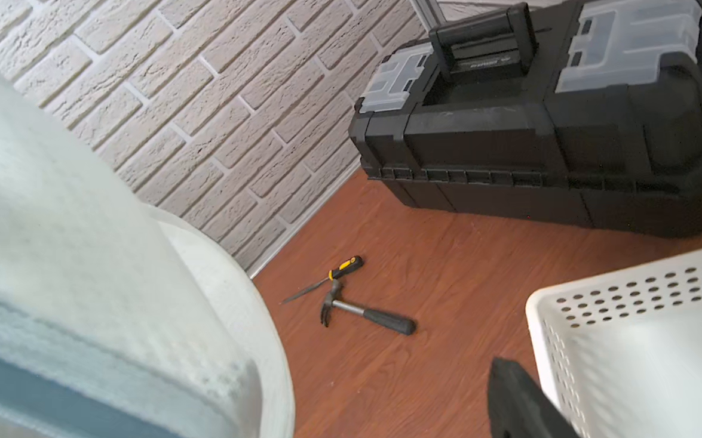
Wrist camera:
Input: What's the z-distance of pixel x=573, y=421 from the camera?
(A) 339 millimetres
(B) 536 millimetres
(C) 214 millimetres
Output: (A) 339 millimetres
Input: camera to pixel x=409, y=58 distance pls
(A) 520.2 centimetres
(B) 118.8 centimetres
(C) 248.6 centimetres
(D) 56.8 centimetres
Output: (D) 56.8 centimetres
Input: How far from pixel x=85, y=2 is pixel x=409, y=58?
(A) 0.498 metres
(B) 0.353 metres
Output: (A) 0.498 metres
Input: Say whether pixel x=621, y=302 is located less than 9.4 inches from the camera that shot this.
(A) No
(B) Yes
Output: (A) No
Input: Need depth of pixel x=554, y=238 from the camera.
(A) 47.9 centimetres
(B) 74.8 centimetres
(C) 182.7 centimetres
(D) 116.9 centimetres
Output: (A) 47.9 centimetres
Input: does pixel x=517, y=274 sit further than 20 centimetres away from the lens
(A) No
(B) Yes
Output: (B) Yes
